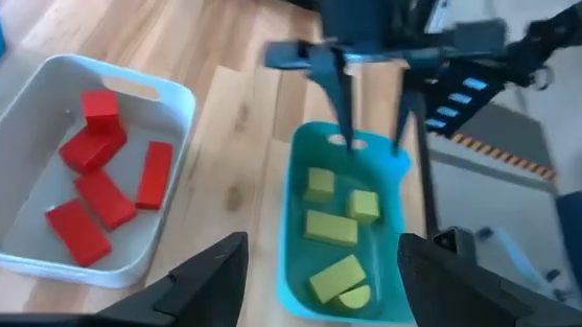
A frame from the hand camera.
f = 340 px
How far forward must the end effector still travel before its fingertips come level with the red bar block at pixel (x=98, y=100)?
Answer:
Roughly 23.1 cm ahead of the tips.
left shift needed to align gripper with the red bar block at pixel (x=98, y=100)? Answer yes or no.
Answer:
Yes.
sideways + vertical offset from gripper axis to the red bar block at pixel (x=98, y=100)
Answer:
You'd move 20.1 cm left and 2.7 cm up.
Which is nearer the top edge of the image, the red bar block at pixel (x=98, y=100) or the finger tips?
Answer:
The red bar block at pixel (x=98, y=100) is nearer the top of the image than the finger tips.
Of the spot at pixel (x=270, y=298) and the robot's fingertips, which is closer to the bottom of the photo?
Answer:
The spot at pixel (x=270, y=298) is closer to the bottom edge than the robot's fingertips.
